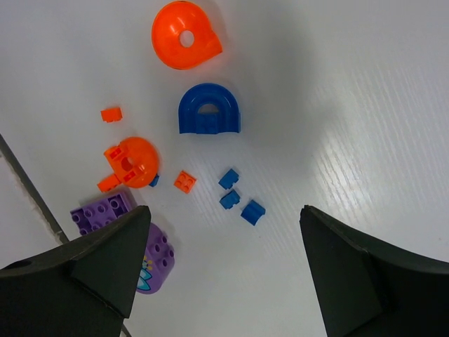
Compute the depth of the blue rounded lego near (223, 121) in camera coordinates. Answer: The depth is 22.3 cm.
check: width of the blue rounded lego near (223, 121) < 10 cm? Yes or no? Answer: Yes
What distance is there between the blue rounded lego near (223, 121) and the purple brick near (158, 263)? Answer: I'd say 14.2 cm.
